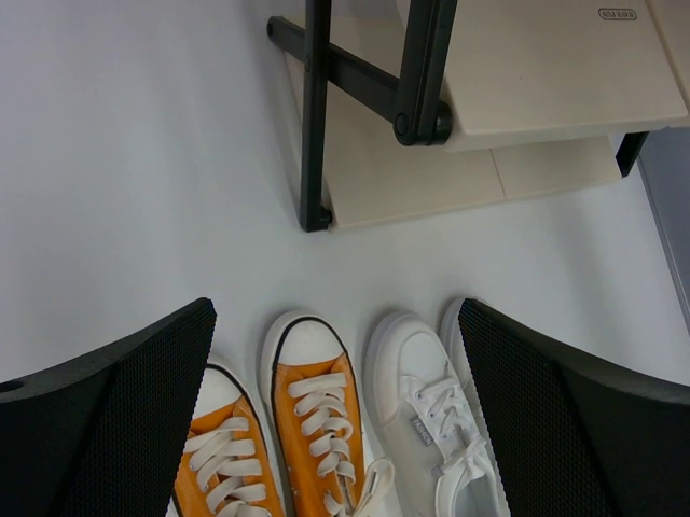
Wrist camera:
From the gripper, is the orange sneaker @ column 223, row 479 toward the left or right edge of the image?
=> left
Does the shoe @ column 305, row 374 have to be pushed rightward to align with the gripper, assuming the gripper remains in place? (Y/N)
=> Y
Say the robot moves its gripper 4cm forward in the direction it's pointing. Would the fingertips end up past where they'd be level with the shoe? (Y/N)
=> N
For reaching the orange sneaker, does the shoe go up or down in the picture?
=> down
